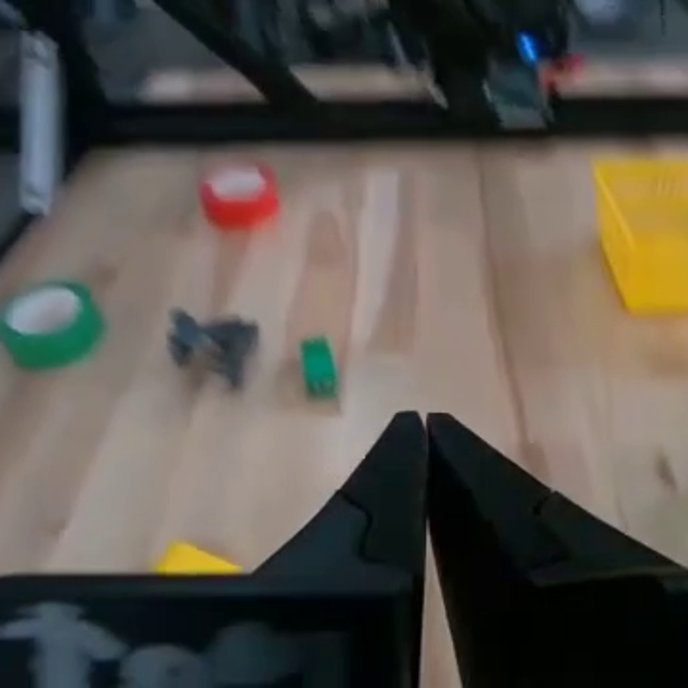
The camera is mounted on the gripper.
If this photo were turned upside down, would the green roll located at x=50, y=322 show up to the left or right of the orange-red tape roll located at x=237, y=192?
(1) right
(2) left
Answer: (1)
Suppose a detector swapped the horizontal pixel positions of the green roll located at x=50, y=322 and the orange-red tape roll located at x=237, y=192, with x growing rightward. Would the x-value it gives the orange-red tape roll located at x=237, y=192 be too small or too large?
(1) too large
(2) too small
Answer: (2)
Sweeping upward from the bottom border of the picture, would the orange-red tape roll located at x=237, y=192 be reached before the green roll located at x=50, y=322?
(1) no
(2) yes
Answer: (1)
